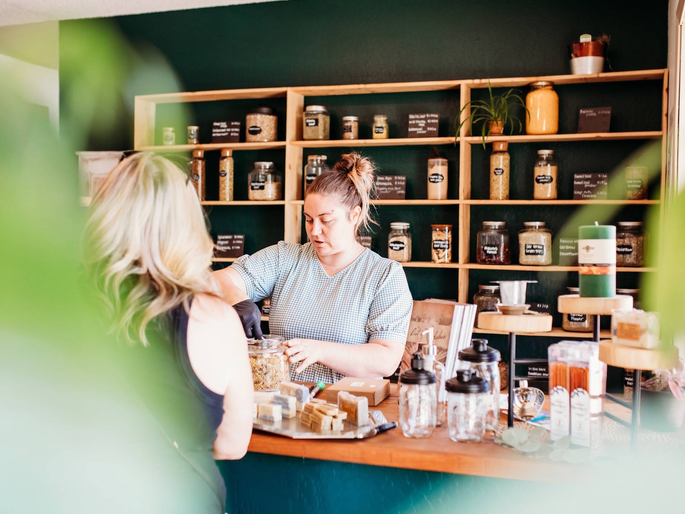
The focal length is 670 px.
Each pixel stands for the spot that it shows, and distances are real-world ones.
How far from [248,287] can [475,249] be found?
1728 millimetres

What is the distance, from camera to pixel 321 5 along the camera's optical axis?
4.04 metres

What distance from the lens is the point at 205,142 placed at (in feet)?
14.1

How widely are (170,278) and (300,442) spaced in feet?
2.05

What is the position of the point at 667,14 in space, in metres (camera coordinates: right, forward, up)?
(1.68, 3.47, 1.25)

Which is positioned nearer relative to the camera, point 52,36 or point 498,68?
point 498,68

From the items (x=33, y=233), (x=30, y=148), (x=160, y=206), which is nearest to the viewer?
(x=33, y=233)

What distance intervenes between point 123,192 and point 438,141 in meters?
2.78

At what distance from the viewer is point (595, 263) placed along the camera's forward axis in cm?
146

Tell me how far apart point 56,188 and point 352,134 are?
3.60 meters

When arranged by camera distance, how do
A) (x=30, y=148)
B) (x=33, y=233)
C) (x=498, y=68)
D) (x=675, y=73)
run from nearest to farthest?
(x=33, y=233) → (x=30, y=148) → (x=675, y=73) → (x=498, y=68)

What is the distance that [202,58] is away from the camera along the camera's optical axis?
4.30 meters

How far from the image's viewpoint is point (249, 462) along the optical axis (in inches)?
63.4

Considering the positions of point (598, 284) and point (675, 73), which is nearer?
point (598, 284)

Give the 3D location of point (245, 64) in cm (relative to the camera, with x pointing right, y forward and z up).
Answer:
(-61, 422, 122)

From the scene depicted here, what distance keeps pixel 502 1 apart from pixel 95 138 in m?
2.73

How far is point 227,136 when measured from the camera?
13.2 ft

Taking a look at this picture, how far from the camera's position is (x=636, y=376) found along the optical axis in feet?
4.33

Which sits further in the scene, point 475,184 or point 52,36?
point 52,36

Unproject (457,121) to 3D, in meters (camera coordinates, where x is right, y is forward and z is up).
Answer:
(0.63, 3.68, 0.74)

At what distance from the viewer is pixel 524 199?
3691mm

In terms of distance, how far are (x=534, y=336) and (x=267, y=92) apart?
207cm

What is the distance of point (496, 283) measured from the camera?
3655 mm
